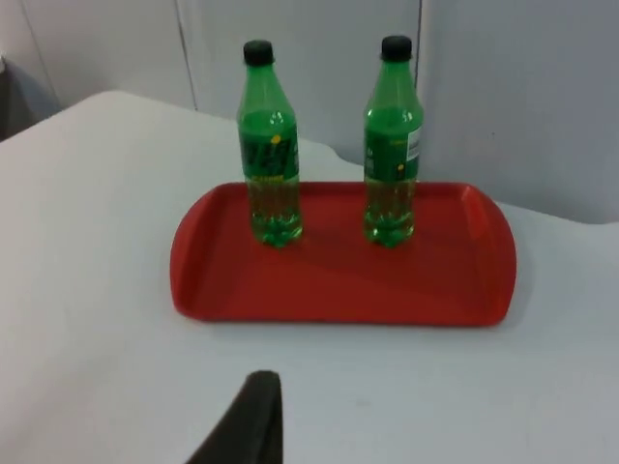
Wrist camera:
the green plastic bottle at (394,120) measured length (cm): 24.0
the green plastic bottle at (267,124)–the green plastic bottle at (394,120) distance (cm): 13.0
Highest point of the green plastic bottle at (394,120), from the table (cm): 23.8
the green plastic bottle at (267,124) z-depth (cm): 61.3
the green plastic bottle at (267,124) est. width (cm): 6.2
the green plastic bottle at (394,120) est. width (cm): 5.7
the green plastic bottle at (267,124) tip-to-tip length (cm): 23.7
